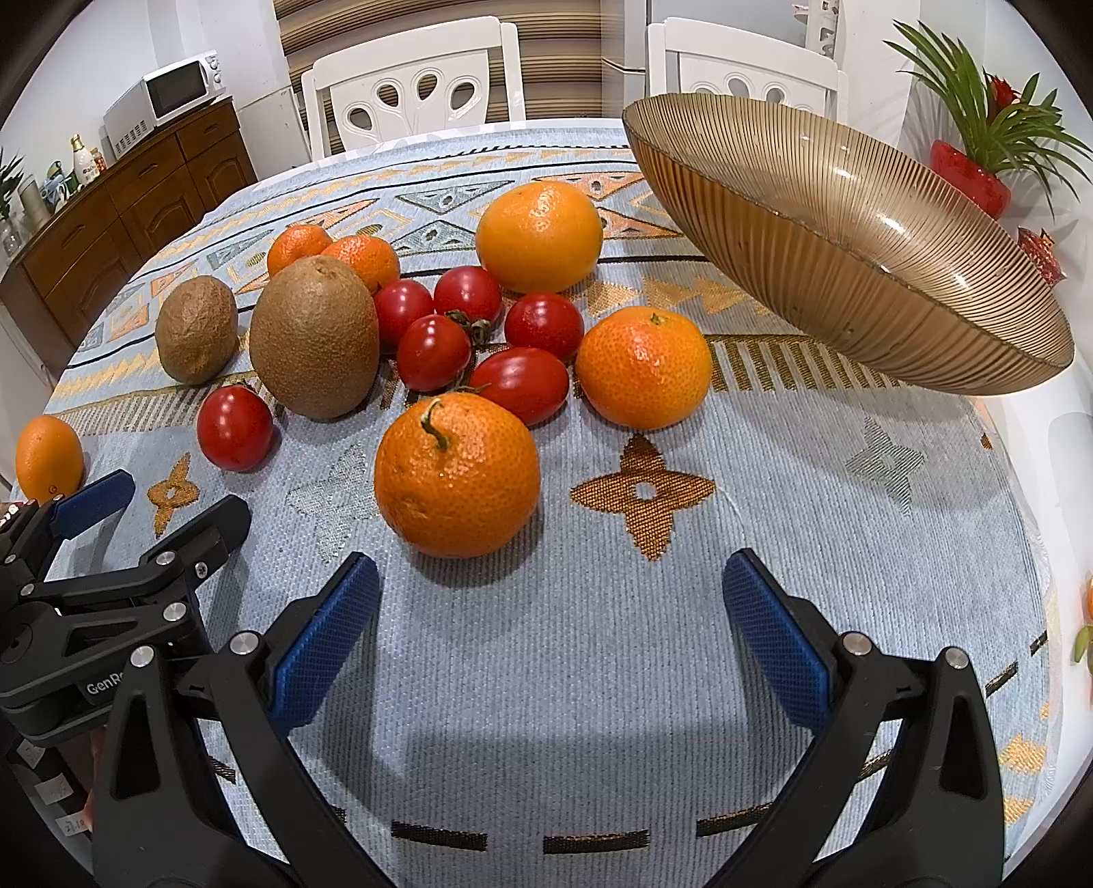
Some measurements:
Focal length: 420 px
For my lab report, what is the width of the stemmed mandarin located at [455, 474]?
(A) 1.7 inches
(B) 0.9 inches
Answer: (A)
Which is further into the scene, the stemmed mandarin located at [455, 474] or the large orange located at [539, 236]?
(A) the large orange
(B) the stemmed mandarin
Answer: (A)
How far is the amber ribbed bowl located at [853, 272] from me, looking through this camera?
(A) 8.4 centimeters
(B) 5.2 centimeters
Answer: (A)
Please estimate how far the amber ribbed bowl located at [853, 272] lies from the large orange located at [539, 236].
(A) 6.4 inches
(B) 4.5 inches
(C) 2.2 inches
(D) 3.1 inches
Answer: (B)
